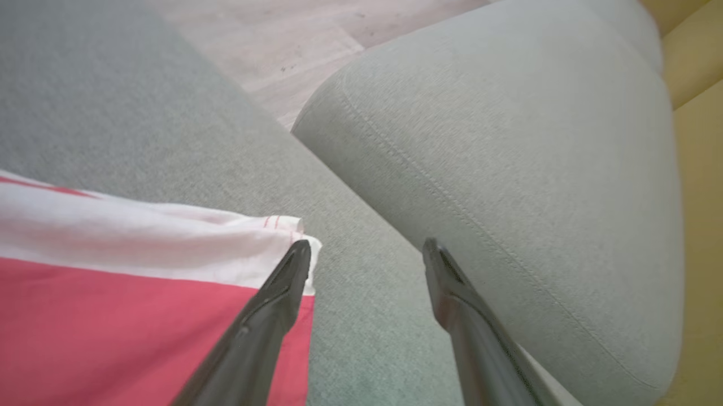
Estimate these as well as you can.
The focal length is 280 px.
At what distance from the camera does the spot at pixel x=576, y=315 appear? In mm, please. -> 293 millimeters
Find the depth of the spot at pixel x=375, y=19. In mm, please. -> 1084 millimeters
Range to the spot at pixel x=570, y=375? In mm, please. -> 311 millimeters
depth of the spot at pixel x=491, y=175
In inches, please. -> 12 inches
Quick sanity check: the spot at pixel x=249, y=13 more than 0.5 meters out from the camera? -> yep
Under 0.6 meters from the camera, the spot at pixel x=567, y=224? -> yep
